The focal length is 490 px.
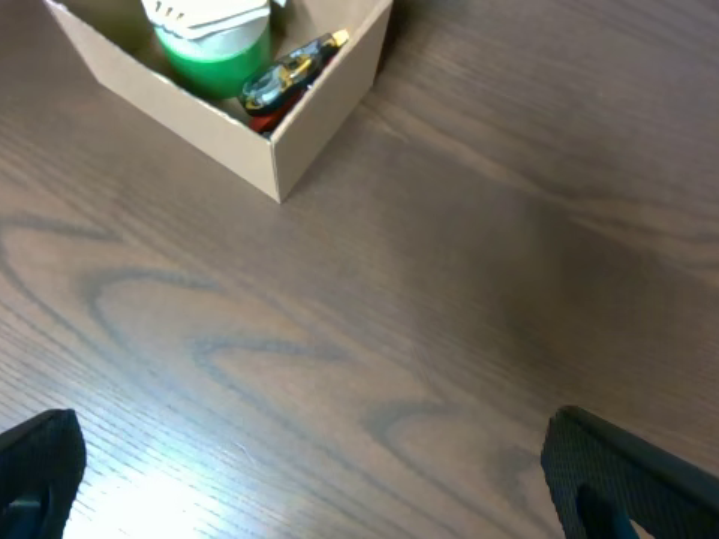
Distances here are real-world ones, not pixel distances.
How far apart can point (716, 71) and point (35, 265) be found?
23.43 inches

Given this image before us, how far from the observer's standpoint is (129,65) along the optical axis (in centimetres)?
29.9

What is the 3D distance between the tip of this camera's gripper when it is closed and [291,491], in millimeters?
270

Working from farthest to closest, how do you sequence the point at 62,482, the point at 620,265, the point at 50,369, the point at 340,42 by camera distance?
the point at 620,265, the point at 340,42, the point at 50,369, the point at 62,482

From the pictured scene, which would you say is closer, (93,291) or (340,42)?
(93,291)

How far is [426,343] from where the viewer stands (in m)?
0.369

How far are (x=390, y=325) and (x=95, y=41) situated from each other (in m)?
0.282

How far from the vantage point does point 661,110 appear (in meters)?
0.441

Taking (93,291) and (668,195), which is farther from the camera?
(668,195)

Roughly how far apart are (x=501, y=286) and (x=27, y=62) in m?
0.436

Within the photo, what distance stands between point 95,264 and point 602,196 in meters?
0.407

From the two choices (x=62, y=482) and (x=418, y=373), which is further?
(x=418, y=373)

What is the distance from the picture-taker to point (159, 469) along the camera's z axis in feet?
1.070

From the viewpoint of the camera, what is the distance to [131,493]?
0.320 m

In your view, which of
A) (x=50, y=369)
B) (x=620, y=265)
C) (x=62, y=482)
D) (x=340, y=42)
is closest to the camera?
(x=62, y=482)

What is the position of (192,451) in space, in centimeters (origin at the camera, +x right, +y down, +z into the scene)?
(-11.8, 12.8, 33.1)

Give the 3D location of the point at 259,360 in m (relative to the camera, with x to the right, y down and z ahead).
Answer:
(-0.074, 0.066, 0.352)

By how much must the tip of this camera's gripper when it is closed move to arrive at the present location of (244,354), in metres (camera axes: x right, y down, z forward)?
(-0.075, 0.028, 0.257)

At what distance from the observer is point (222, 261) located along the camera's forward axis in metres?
0.365

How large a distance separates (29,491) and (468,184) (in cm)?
37.3

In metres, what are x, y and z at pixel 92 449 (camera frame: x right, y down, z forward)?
(-0.188, 0.127, 0.323)

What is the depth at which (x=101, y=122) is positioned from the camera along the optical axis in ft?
1.249

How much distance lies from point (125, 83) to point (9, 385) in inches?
9.36

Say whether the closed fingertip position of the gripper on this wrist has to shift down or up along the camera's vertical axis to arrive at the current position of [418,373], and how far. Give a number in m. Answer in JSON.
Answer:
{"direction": "down", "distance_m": 0.042}

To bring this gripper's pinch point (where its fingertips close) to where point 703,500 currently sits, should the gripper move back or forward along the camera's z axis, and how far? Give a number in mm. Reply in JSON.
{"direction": "back", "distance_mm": 31}

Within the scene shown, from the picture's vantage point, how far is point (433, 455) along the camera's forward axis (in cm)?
35.1

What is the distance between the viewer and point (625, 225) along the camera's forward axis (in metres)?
0.410
